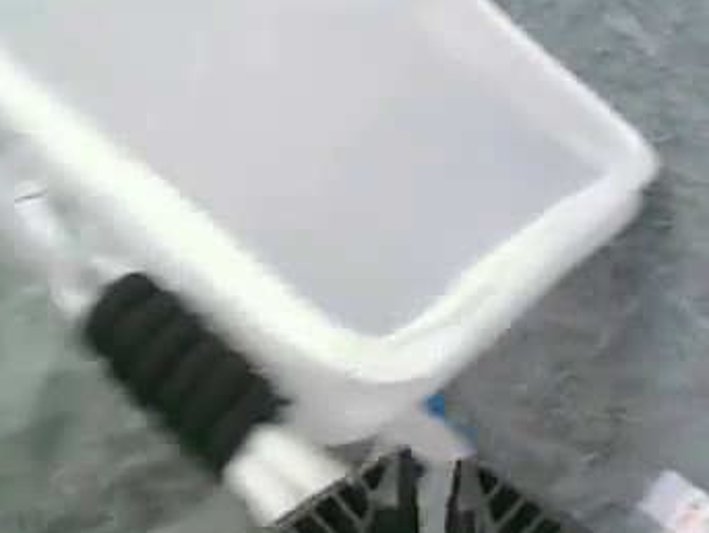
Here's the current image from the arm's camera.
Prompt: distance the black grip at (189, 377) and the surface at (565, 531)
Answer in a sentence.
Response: The Euclidean distance from the black grip at (189, 377) to the surface at (565, 531) measures 9.5 centimeters.

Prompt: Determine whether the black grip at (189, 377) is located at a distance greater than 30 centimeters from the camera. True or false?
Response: False.

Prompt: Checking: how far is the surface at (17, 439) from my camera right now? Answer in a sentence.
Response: Looking through the camera, the surface at (17, 439) is about 26.9 centimeters away.

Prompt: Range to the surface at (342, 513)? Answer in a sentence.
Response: From where the picture was taken, the surface at (342, 513) is about 11.8 centimeters away.

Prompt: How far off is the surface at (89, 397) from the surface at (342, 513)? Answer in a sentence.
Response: As the crow flies, the surface at (342, 513) to the surface at (89, 397) is 17.1 centimeters.

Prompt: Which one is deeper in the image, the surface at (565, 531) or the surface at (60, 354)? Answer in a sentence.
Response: Comparing how far the surface at (60, 354) and the surface at (565, 531) are from the camera, the farther is the surface at (60, 354).

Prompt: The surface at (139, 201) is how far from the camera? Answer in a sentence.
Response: The distance from the camera to the surface at (139, 201) is 19.6 centimeters.

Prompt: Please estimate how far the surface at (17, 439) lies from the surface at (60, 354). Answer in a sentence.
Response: The estimated distance from the surface at (60, 354) to the surface at (17, 439) is 2.6 centimeters.

